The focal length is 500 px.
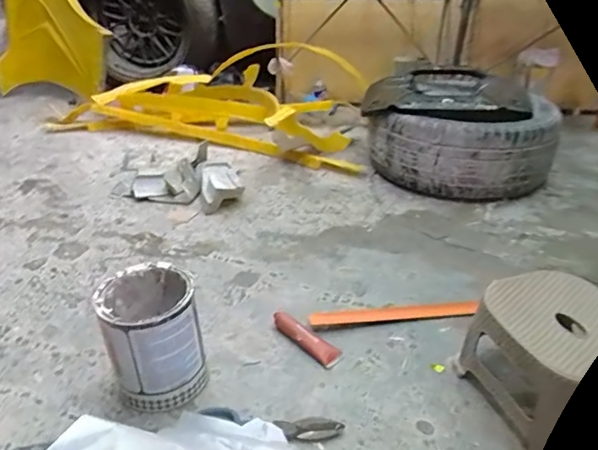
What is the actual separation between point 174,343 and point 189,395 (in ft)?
0.443

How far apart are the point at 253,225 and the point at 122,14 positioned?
1.717 meters

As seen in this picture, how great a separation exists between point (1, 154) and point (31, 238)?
0.667 m

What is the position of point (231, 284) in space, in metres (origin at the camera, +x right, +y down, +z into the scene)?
(-0.161, 0.141, 1.196)

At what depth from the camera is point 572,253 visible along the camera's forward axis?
1.318 m

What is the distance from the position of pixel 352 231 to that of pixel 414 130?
0.427 meters

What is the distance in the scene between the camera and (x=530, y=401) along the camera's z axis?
879 millimetres

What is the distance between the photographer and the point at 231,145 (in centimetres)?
198.5

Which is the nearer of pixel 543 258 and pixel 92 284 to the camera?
pixel 92 284

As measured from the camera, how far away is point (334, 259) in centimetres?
132.8

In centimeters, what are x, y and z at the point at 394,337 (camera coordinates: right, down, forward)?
(19.6, 23.3, 104.3)

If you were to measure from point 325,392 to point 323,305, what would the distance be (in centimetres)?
25.9

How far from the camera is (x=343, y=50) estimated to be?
8.612 feet

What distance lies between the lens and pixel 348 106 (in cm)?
235.4

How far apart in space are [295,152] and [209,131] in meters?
0.373

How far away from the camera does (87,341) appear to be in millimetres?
1033

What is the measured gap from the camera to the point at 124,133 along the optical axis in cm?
209.5

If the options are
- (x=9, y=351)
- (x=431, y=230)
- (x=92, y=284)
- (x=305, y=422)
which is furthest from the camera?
(x=431, y=230)

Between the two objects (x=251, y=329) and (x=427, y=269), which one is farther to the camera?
(x=427, y=269)

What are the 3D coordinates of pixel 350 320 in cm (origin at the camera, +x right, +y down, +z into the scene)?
(11.1, 20.7, 109.8)

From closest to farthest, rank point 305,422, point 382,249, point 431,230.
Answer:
point 305,422 → point 382,249 → point 431,230

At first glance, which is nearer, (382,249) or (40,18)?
(382,249)

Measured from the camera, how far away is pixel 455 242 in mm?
1379
